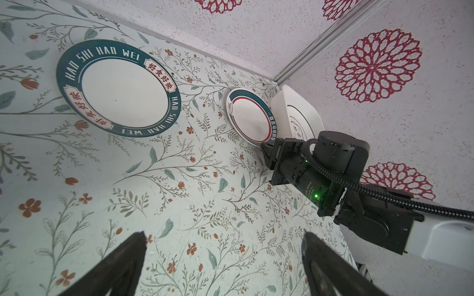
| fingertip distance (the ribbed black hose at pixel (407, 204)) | 27.0 centimeters. |
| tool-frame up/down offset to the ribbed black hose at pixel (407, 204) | 7.4 centimeters down. |
